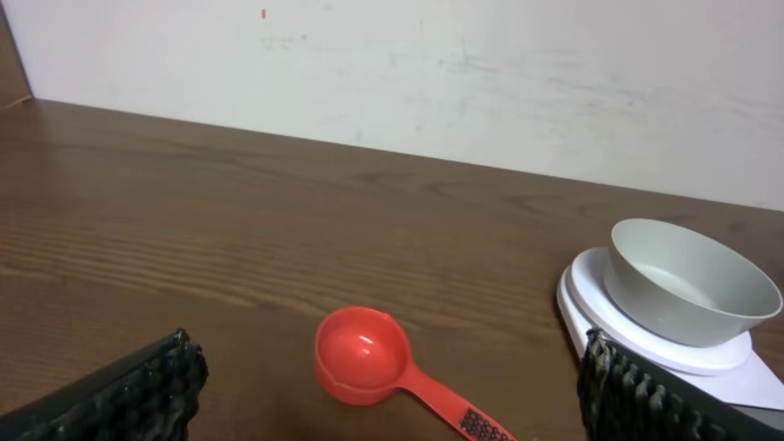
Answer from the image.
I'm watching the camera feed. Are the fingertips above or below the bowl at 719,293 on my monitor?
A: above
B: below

B

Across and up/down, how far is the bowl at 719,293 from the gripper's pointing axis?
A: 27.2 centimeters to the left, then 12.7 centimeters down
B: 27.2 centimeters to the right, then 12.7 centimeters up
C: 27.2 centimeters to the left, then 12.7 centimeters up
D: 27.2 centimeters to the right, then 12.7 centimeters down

D

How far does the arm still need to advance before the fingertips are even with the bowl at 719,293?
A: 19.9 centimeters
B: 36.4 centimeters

A

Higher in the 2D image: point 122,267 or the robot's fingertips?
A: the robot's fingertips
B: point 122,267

B

